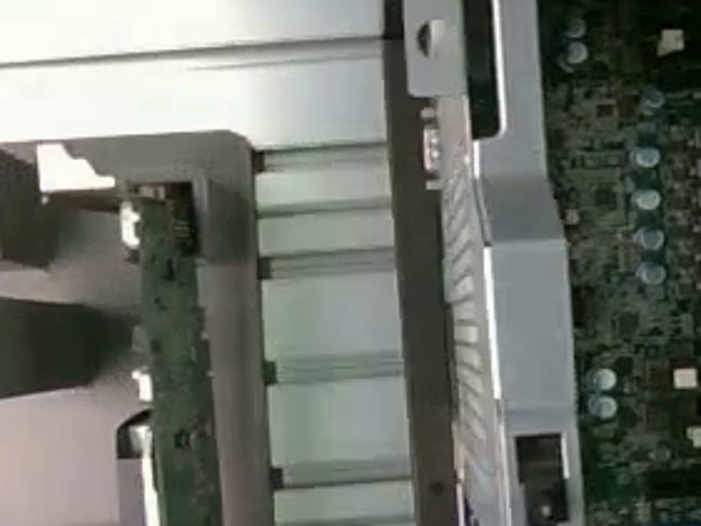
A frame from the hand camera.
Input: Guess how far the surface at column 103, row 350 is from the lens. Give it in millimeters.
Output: roughly 368 millimeters
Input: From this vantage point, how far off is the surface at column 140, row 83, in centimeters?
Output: roughly 37.7 centimeters
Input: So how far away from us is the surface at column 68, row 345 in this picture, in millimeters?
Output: roughly 339 millimeters
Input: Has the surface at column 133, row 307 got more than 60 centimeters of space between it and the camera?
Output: no
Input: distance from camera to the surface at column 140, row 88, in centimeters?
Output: roughly 37.7 centimeters
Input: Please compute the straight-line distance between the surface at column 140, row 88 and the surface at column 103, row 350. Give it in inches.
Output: roughly 3.9 inches
